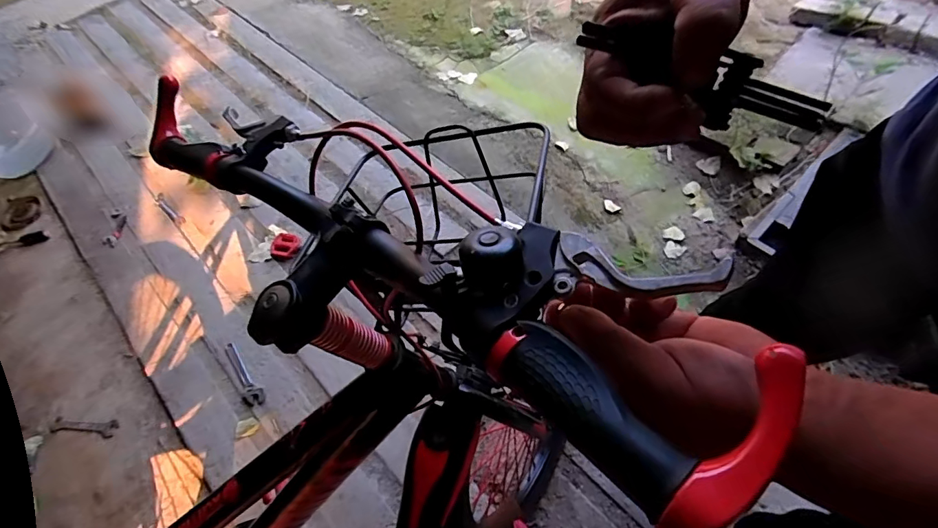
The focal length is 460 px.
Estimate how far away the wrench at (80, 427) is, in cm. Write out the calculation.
Edge pixels: (50, 426), (118, 428)
Physical size across the view ≈ 16.7 cm
Apparent size = sqrt((118 - 50)^2 + (428 - 426)^2) = 68 px
Depth = focal length * physical size / apparent size = 460 * 16.7 / 68 = 113.0 cm
